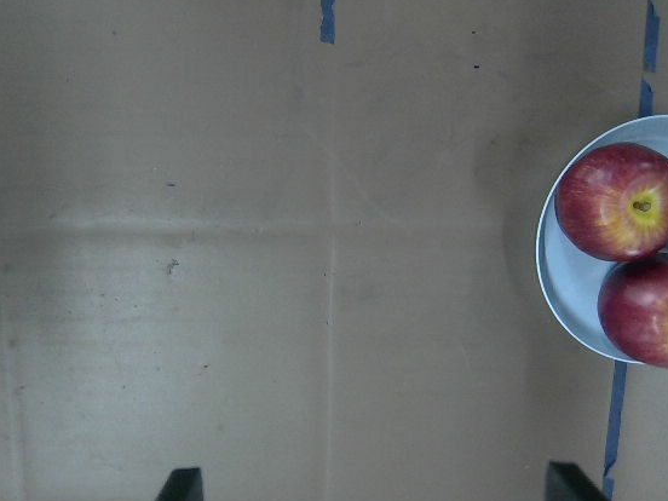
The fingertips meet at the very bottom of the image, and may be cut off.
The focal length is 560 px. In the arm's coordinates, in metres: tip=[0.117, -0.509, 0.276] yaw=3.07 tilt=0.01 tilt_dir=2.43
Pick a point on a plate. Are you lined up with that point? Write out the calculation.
Plate: pixel (570, 275)
Where the gripper would land: (343, 316)
Gap right in the image ≈ 0.171 m
Gap up in the image ≈ 0.029 m
Image right, in the arm's axes = (cos(yaw), sin(yaw)) = (cos(3.07), sin(3.07)) = (-0.997, 0.072)
Image up, in the arm's axes = (-sin(yaw), cos(yaw)) = (-0.072, -0.997)
Move = gap right × image right + gap up × image up = 0.171 × (-0.997, 0.072) + 0.029 × (-0.072, -0.997) = (-0.173, -0.017) m
New position = tip + move = (0.117, -0.509) + (-0.173, -0.017) = (-0.056, -0.526) m
Distance to move = √((-0.173)² + (-0.017)²) = 0.174 m
Lined up (within 0.02 m)? 0.174 ≥ 0.02, so no
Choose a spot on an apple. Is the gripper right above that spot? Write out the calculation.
Apple: pixel (621, 197)
Where the gripper would land: (343, 316)
Gap right in the image ≈ 0.174 m
Gap up in the image ≈ 0.085 m
Image right, in the arm's axes = (cos(yaw), sin(yaw)) = (cos(3.07), sin(3.07)) = (-0.997, 0.072)
Image up, in the arm's axes = (-sin(yaw), cos(yaw)) = (-0.072, -0.997)
Move = gap right × image right + gap up × image up = 0.174 × (-0.997, 0.072) + 0.085 × (-0.072, -0.997) = (-0.180, -0.072) m
New position = tip + move = (0.117, -0.509) + (-0.180, -0.072) = (-0.063, -0.581) m
Distance to move = √((-0.180)² + (-0.072)²) = 0.194 m
Lined up (within 0.02 m)? 0.194 ≥ 0.02, so no
